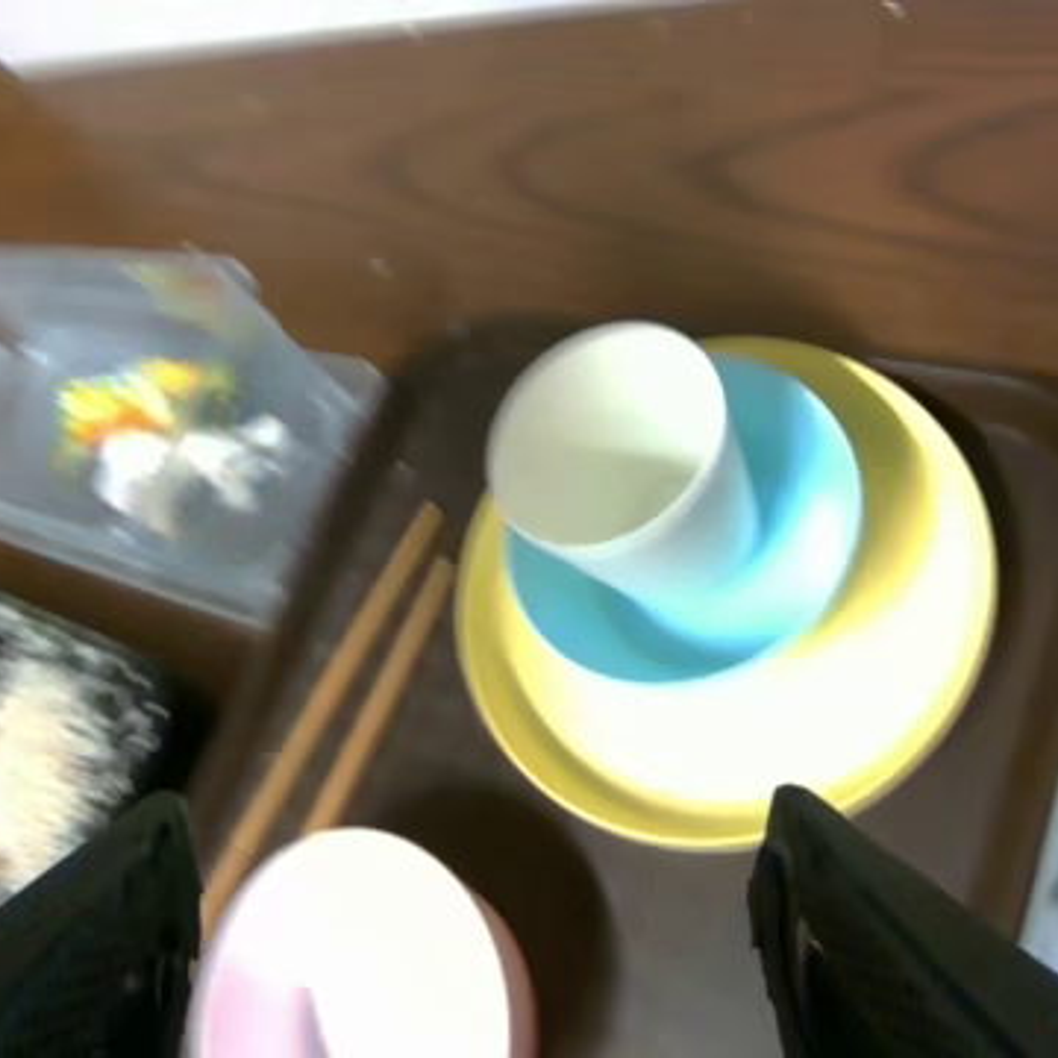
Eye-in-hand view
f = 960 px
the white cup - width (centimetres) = 7.2
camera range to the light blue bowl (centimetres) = 32.7
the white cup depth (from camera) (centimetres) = 29.1
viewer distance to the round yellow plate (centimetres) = 32.7
